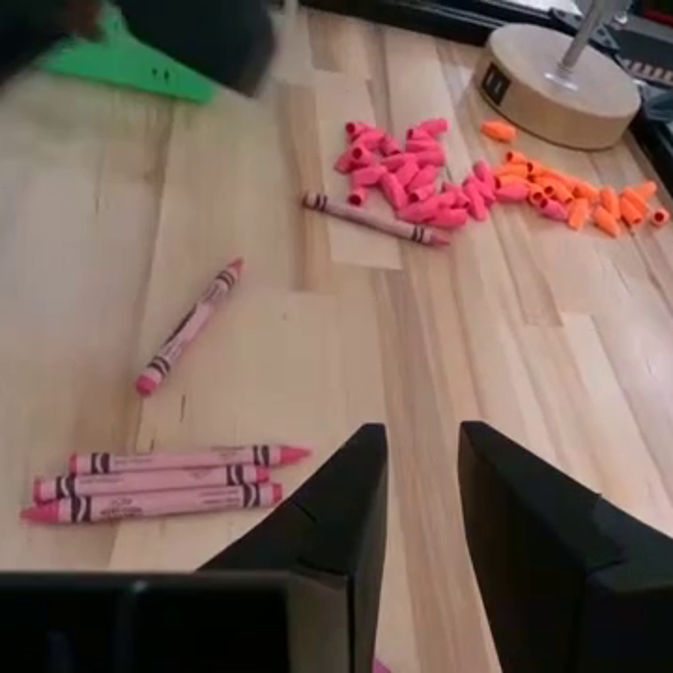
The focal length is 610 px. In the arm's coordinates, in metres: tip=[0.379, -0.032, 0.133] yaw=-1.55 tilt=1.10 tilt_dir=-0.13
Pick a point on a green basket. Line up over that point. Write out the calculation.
Green basket: pixel (120, 62)
Going straight down, the gripper lands at: (291, 651)
Offset right in the picture ≈ -0.139 m
Offset up in the picture ≈ 0.310 m
Picture right, in the arm's axes = (cos(yaw), sin(yaw)) = (cos(-1.55), sin(-1.55)) = (0.021, -1.000)
Picture up, in the arm's axes = (-sin(yaw), cos(yaw)) = (1.000, 0.021)
Move = offset right × picture right + offset up × picture up = -0.139 × (0.021, -1.000) + 0.310 × (1.000, 0.021) = (0.307, 0.146) m
Target = tip + move = (0.379, -0.032) + (0.307, 0.146) = (0.686, 0.114) m
Distance to move = √(0.307² + 0.146²) = 0.340 m
Already lined up (within 0.02 m)? 0.340 ≥ 0.02, so no
